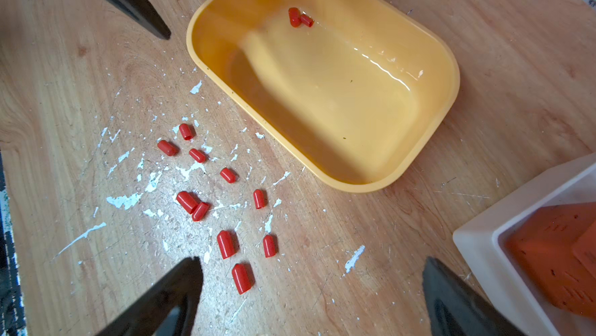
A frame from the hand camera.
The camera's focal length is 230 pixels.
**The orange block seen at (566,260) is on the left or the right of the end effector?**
right

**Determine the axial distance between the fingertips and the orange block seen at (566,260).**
4.9cm

